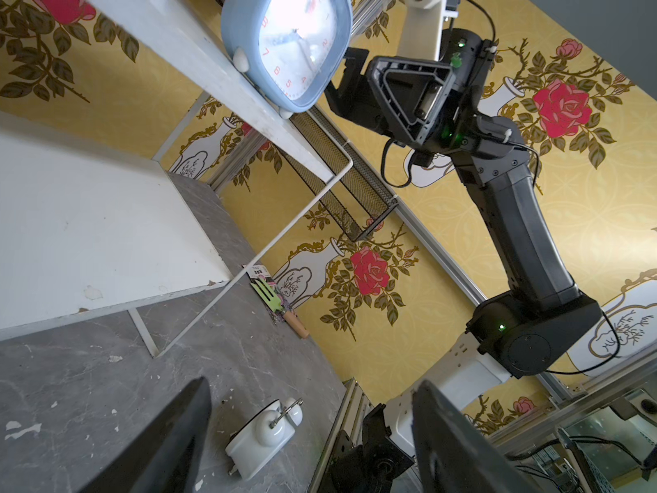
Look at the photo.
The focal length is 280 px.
Camera-wise, the point at column 284, row 77 or the point at column 411, row 289, which is closer? Answer: the point at column 284, row 77
What's the distance to the point at column 49, row 116 from the camera position? Answer: 45.4 cm
depth check: the point at column 530, row 318 beyond the point at column 68, row 167? Answer: yes
How far is the point at column 2, row 286 from where the picture was taken? Answer: 14.2 cm
If I'm looking through this camera, how far away is the point at column 358, row 341? Answer: 81.4 cm
In three-dimensional space, how far apart are the point at column 411, row 289 and the point at column 49, row 116? Answer: 87.2 cm
Distance, the point at column 358, row 341 to the point at column 530, row 318? Answer: 49.8 cm
